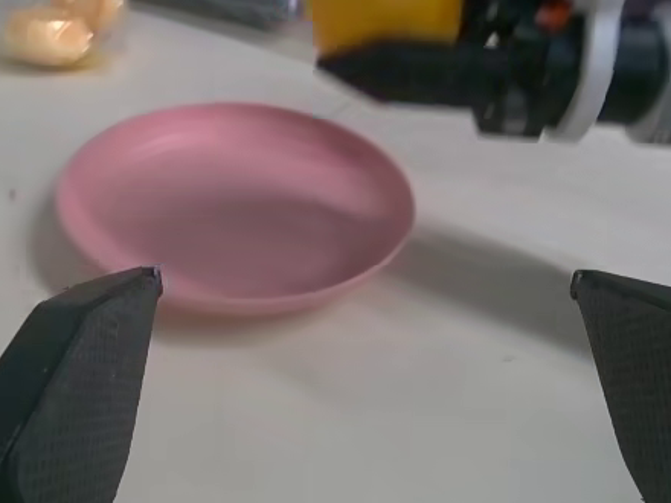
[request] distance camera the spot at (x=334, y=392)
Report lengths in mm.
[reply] 264
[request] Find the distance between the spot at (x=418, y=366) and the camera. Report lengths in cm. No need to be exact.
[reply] 28
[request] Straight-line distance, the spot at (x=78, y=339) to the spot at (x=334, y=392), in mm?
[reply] 204
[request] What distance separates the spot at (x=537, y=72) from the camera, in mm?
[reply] 229
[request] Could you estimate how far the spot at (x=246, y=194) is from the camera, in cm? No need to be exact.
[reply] 36
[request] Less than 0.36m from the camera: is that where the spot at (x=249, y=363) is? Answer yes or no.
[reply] Yes.
